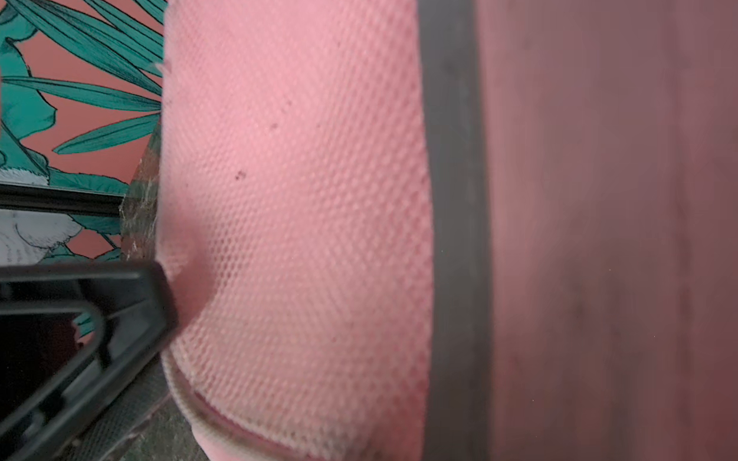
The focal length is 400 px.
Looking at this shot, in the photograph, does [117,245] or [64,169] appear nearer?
[64,169]

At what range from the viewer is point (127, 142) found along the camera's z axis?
62.3 centimetres

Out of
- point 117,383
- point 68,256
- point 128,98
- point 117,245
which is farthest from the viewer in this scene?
point 117,245

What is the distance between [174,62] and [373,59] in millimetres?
75

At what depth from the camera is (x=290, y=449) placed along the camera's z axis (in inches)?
2.88

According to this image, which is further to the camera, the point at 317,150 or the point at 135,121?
the point at 135,121

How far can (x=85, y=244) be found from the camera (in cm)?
70.8

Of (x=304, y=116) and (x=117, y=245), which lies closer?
(x=304, y=116)

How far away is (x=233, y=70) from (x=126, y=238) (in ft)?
2.265

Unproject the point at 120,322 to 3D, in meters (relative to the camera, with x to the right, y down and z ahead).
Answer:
(-0.052, 0.018, 0.083)

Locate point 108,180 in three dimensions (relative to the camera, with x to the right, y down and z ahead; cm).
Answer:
(-45.2, -8.2, 69.0)

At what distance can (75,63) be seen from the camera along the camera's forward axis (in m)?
0.489

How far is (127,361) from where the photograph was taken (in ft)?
0.267

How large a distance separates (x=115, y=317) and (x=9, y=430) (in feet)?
0.087

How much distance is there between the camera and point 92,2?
17.02 inches

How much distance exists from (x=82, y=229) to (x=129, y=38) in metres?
0.390

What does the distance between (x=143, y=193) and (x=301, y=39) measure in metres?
0.617

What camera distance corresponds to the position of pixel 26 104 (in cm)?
52.3

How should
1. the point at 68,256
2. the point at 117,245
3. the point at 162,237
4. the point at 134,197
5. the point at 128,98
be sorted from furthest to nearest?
the point at 117,245 > the point at 68,256 > the point at 134,197 > the point at 128,98 > the point at 162,237

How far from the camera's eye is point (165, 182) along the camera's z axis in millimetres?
110

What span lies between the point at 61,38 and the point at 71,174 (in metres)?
0.270

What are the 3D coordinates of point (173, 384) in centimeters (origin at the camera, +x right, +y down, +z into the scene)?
(-4.9, 3.6, 10.1)

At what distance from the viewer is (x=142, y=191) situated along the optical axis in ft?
1.950
